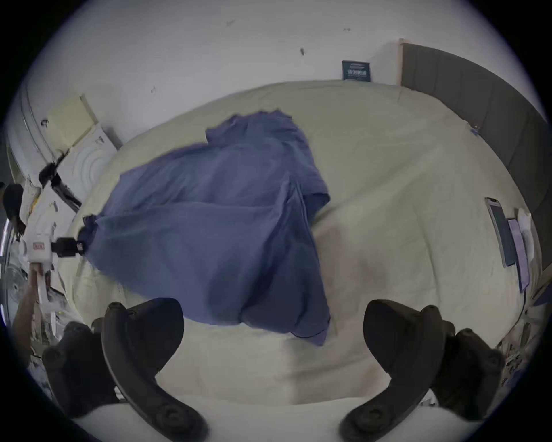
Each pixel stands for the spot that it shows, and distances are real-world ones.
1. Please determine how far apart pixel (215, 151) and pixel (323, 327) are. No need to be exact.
32 cm
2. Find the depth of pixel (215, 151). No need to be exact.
28 cm
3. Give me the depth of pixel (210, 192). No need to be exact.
23 cm
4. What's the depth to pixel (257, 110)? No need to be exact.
41 cm
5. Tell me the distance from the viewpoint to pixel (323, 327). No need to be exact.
12 cm
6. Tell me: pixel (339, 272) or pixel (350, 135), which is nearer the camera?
pixel (339, 272)
